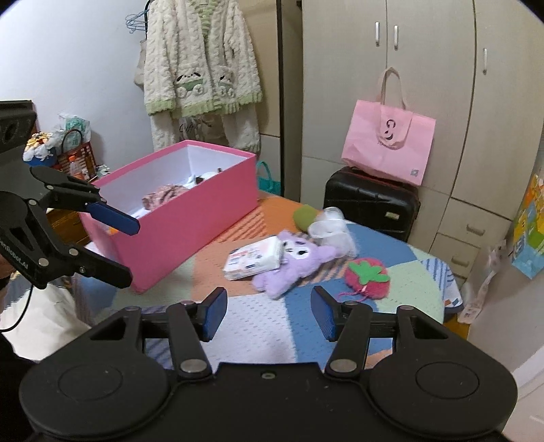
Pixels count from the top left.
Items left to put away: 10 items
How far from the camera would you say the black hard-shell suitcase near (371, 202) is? 0.840 meters
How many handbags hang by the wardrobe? There is one handbag hanging there.
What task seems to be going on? Sorting or packing small items
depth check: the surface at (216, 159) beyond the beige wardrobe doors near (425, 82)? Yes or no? no
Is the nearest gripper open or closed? It's open
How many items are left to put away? 10 items
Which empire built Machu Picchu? The Inca Empire
